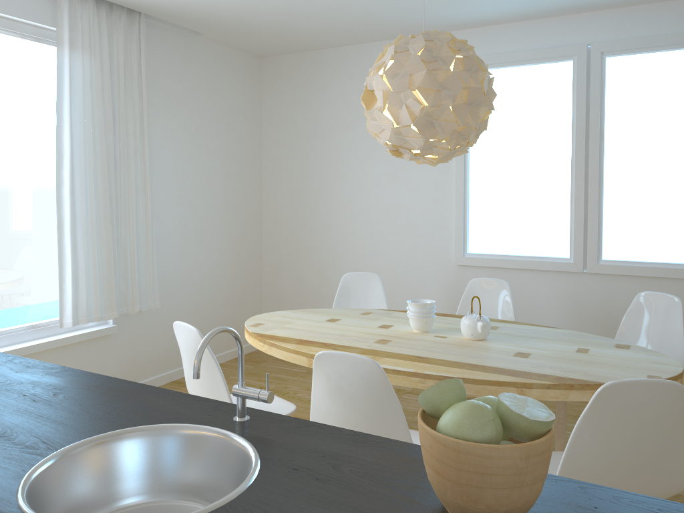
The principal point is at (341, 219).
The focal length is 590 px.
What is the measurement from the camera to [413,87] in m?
2.60

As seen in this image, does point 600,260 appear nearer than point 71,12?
No

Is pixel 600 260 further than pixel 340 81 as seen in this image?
No

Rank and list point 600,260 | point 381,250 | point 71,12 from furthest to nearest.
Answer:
point 381,250 → point 600,260 → point 71,12

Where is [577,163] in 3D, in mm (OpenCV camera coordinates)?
(1640, -385, 4118)

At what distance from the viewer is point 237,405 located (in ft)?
4.20

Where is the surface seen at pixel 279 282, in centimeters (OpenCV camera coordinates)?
(-58, 58, 545)

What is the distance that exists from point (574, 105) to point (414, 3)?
1322mm

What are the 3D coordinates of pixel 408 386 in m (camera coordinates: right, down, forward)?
(0.27, 0.68, 2.39)

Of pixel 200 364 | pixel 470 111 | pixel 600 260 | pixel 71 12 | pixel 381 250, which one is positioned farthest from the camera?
pixel 381 250

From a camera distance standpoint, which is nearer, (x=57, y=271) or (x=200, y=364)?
(x=200, y=364)

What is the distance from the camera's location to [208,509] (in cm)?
91

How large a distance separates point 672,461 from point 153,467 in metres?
1.54

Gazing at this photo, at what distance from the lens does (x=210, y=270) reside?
4.92 metres

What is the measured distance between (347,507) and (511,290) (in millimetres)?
3718

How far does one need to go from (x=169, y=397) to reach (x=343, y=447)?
51cm

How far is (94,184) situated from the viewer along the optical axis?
381cm

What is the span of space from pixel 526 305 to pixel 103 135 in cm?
319

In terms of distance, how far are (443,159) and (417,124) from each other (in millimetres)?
322

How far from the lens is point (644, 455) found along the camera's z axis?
1781 millimetres

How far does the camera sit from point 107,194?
3875mm

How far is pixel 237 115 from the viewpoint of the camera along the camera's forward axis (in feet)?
17.0

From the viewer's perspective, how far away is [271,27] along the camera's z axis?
446 cm
